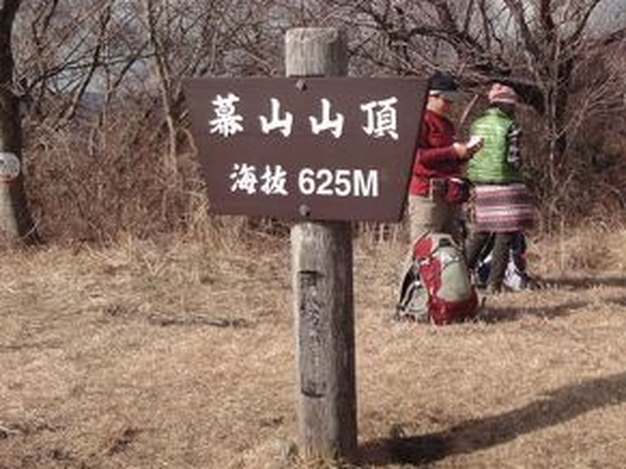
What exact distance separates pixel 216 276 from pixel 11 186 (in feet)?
8.76

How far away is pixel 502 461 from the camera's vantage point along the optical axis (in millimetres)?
3848

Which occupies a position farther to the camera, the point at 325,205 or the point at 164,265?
the point at 164,265

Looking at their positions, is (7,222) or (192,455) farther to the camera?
(7,222)

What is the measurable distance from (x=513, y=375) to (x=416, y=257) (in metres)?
1.23

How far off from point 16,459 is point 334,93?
199 centimetres

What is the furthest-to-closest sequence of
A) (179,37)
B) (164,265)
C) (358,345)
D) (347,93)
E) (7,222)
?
(179,37), (7,222), (164,265), (358,345), (347,93)

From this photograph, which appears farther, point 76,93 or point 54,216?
point 76,93

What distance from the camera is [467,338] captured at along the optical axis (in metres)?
5.46

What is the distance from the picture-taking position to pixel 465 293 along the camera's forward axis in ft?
18.8

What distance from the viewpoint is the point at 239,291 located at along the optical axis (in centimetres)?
717

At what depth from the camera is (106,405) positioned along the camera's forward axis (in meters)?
4.73

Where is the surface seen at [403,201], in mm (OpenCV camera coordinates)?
(304, -112, 3260)

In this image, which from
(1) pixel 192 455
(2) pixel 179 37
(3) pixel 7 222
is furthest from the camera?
(2) pixel 179 37

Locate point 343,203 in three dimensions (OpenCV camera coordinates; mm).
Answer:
(107, -110, 3406)

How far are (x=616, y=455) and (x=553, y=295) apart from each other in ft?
9.53

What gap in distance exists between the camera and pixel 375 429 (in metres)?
4.20

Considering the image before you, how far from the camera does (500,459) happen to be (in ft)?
12.7

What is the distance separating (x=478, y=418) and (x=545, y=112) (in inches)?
244

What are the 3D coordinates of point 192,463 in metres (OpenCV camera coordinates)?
(-0.45, 0.89, 4.03)

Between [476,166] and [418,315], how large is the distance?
1.16 metres

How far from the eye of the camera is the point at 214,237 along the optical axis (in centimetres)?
860

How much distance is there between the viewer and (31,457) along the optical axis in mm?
4171
